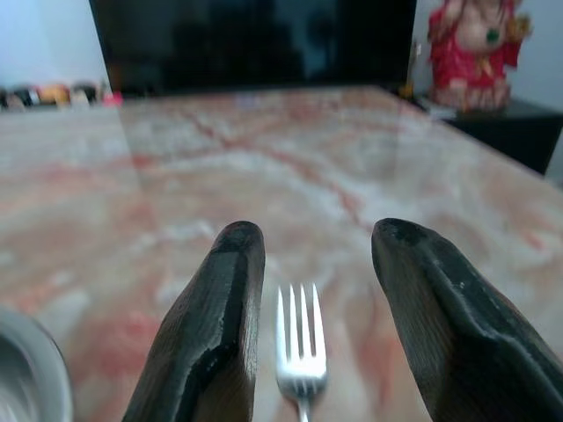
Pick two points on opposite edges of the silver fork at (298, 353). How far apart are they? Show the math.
Physical span: about 2.3 cm
Opposite edges: (276, 353), (325, 353)
Apparent span = 325 - 276 = 49 px
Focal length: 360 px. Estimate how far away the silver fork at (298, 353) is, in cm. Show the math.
Distance from the camera = focal length * physical span / apparent span = 360 * 2.3 / 49 = 16.9 cm
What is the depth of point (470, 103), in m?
1.135
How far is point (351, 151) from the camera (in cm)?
40.8
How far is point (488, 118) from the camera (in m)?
1.062
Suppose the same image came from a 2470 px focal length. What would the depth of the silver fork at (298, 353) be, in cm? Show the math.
Distance from the camera = focal length * physical span / apparent span = 2470 * 2.3 / 49 = 115.9 cm
